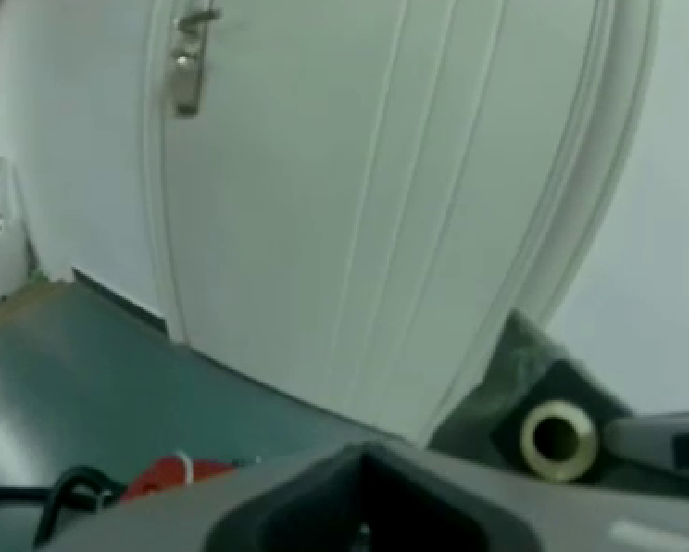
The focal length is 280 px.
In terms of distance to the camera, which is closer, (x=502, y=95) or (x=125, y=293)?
(x=502, y=95)

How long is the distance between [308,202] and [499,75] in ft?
1.39

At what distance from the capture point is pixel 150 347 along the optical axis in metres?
0.95

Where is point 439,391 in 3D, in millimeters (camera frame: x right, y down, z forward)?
(245, 296, 653)

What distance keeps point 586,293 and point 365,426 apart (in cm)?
70.1

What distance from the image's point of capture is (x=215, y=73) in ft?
1.76

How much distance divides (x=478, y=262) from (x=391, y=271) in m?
0.18

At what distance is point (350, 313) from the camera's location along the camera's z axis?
0.65 metres

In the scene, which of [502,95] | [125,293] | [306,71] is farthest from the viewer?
[125,293]

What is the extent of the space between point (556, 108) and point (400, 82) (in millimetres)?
264

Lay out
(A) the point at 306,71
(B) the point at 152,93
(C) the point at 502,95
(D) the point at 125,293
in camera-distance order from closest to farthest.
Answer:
(C) the point at 502,95
(A) the point at 306,71
(B) the point at 152,93
(D) the point at 125,293

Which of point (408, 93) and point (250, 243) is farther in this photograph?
point (250, 243)

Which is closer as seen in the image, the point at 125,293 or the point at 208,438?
the point at 208,438

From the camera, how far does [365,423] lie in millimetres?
792

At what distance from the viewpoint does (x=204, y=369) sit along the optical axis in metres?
0.91

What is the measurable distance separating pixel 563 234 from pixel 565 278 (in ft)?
0.28

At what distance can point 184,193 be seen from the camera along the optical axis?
693 millimetres

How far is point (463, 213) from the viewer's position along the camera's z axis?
1.585 feet

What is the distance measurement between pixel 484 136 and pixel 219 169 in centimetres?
56.7

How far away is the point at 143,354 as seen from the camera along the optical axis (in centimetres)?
91.3

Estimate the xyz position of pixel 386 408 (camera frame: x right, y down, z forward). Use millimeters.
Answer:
(118, 379, 737)

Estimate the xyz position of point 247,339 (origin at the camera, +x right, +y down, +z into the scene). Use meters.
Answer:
(-0.301, 0.193, 0.822)

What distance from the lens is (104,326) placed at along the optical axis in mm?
994
